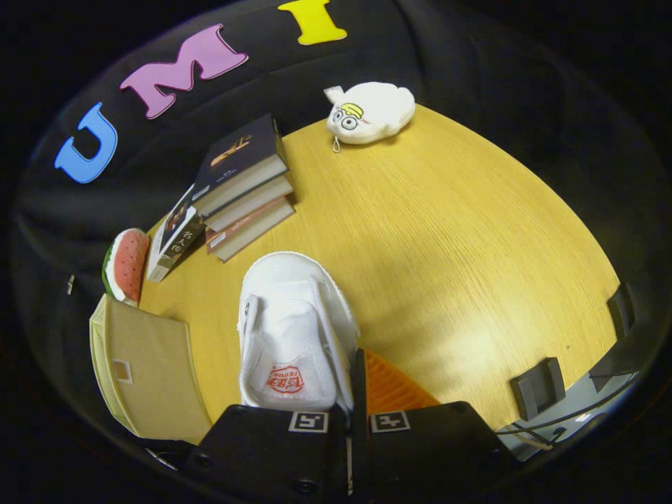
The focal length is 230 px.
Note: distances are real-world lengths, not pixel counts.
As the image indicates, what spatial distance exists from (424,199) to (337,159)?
0.207 meters

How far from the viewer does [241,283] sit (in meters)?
0.345

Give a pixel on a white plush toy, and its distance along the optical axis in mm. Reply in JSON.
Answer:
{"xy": [371, 112], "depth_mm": 326}

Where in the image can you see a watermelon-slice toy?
[126,265]

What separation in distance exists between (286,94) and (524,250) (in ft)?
2.394

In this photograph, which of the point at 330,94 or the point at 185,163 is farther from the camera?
the point at 185,163

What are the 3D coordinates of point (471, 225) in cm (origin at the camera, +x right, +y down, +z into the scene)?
(16.8, -3.9, 25.0)

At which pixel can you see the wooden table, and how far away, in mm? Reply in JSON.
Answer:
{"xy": [455, 232], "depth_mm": 255}

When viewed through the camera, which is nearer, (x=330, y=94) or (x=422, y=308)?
(x=422, y=308)

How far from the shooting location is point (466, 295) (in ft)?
0.703

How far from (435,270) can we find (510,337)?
125 mm

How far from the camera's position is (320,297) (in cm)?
15.1

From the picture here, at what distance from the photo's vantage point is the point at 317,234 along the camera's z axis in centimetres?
33.6

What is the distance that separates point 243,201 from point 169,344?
0.985ft

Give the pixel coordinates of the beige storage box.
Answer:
(143, 367)

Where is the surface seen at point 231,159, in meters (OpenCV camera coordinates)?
(-0.177, -0.179, 0.328)

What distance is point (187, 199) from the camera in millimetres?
437

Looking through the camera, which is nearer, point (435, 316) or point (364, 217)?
point (435, 316)

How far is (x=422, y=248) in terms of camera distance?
0.859 feet

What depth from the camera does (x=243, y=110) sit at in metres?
0.514

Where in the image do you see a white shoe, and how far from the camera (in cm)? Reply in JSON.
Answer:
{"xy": [294, 322], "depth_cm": 14.0}

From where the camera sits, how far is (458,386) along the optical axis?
6.60 inches
